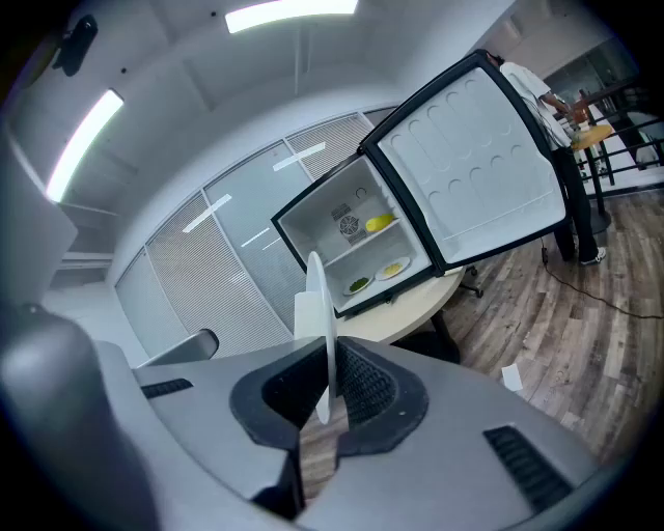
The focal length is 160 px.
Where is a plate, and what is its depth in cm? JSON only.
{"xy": [405, 260], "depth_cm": 57.3}
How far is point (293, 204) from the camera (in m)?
0.513
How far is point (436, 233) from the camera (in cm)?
36.9
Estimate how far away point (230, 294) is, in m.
1.483
